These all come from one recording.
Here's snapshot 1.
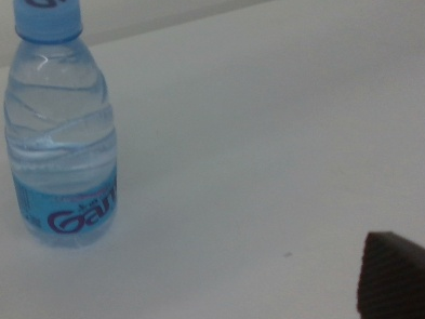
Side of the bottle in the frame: left.
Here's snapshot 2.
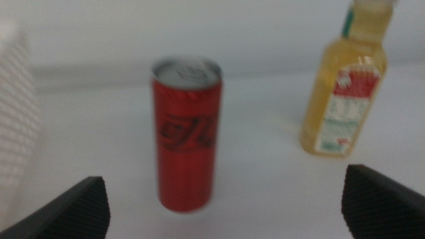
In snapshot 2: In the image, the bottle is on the right.
